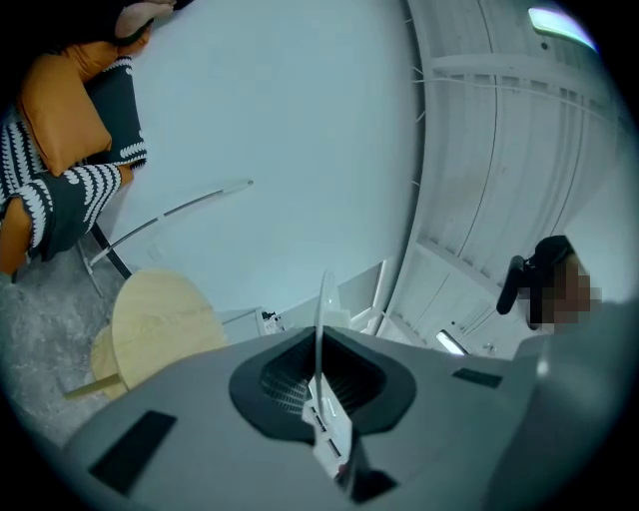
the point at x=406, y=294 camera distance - 2.31 m
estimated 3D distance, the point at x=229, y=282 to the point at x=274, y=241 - 0.46 m
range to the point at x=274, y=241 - 1.02 m
